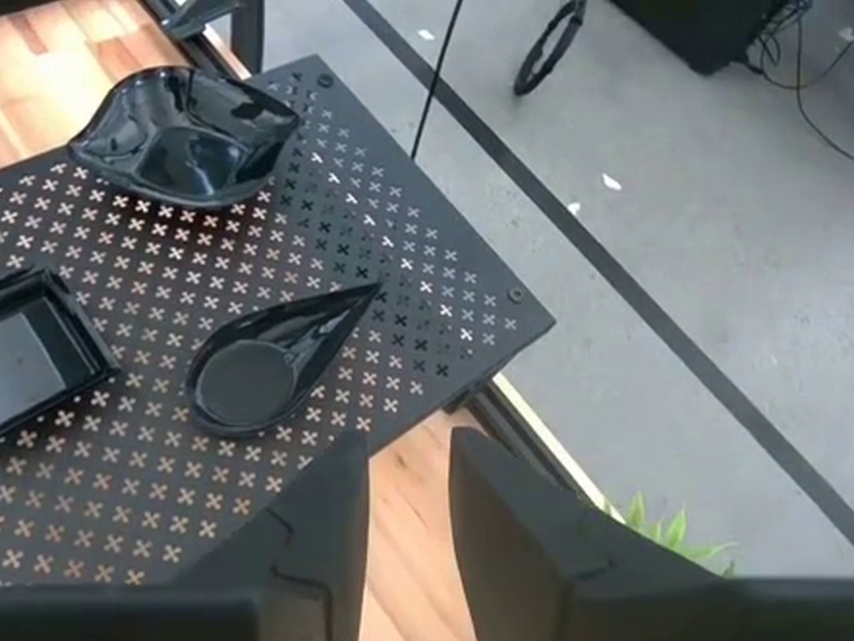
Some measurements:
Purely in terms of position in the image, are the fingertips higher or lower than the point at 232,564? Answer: higher
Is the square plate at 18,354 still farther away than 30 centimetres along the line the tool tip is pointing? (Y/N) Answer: N
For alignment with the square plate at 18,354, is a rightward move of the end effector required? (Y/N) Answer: N
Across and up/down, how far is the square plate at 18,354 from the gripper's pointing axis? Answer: 15.0 centimetres left / 3.7 centimetres down
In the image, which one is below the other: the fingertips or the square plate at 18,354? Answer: the fingertips
